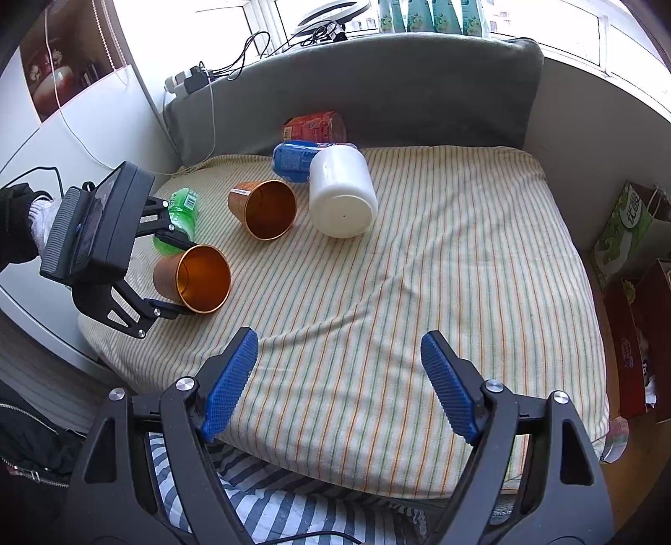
camera proximity the orange paper cup seen at (264, 207) vs the white cup seen at (343, 201): the white cup
farther from lens, the grey cushion or the striped cloth seen at (466, 252): the grey cushion
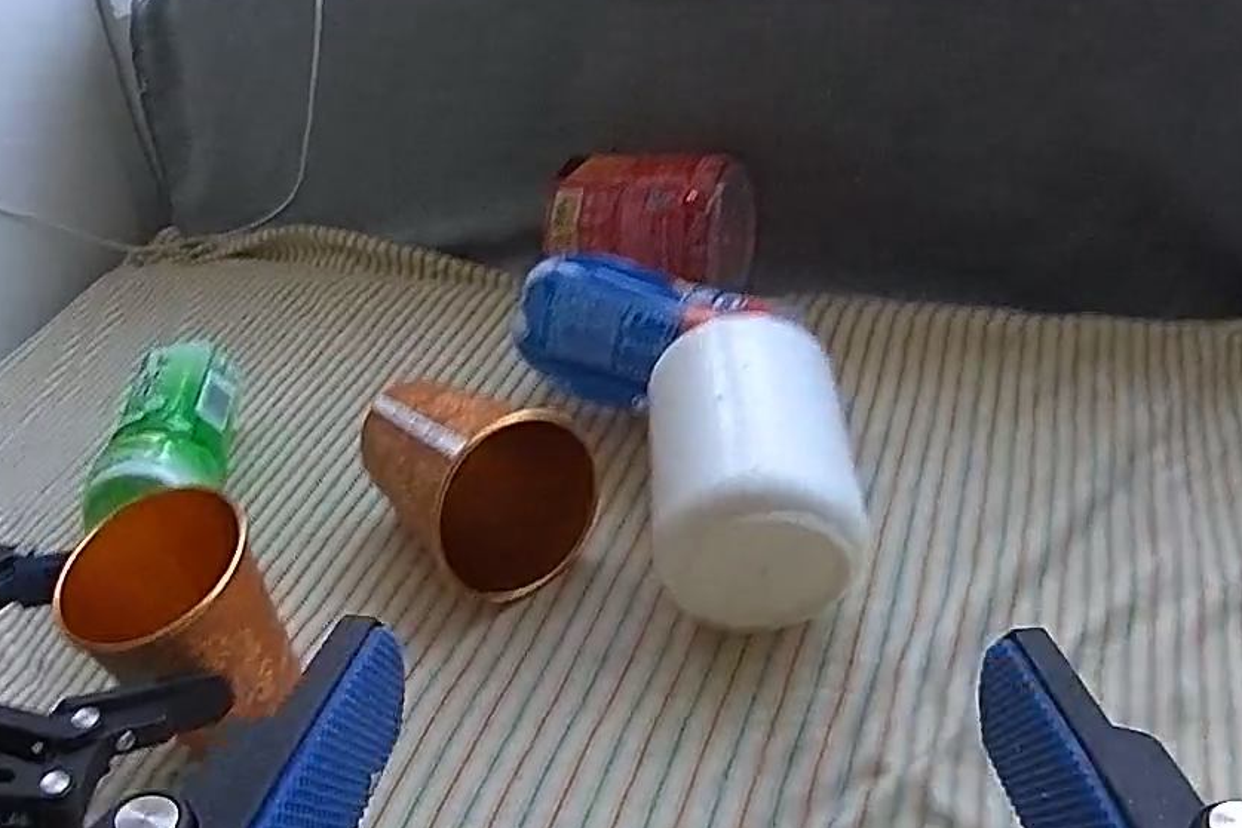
camera proximity the orange paper cup seen at (493, 485) vs the grey cushion: the orange paper cup
